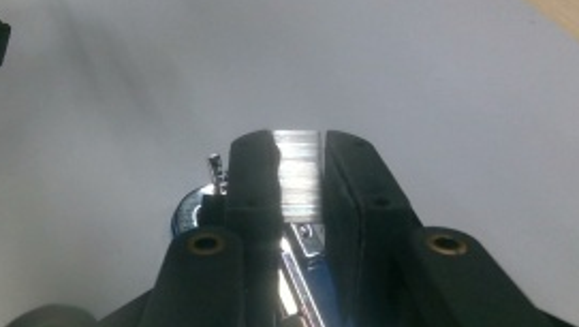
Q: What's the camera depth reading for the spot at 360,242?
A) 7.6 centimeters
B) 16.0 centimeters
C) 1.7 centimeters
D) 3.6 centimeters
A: A
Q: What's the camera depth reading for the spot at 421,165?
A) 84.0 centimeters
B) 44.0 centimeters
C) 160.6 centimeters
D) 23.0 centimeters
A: D
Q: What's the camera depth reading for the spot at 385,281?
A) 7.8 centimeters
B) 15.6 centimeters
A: A
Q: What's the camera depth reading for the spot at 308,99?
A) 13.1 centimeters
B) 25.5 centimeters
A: B
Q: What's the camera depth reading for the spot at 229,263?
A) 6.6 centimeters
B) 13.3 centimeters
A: A
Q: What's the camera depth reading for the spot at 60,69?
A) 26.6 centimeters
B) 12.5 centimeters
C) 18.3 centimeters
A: A
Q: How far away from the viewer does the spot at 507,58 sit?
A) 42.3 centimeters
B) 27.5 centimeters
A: B
